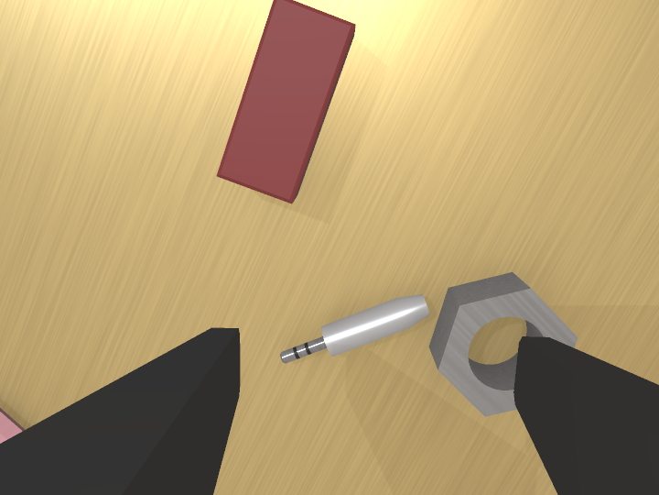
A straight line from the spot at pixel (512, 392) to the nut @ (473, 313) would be 2.4 cm long.
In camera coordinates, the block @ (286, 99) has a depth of 13.7 cm.
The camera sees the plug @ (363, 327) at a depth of 16.1 cm.
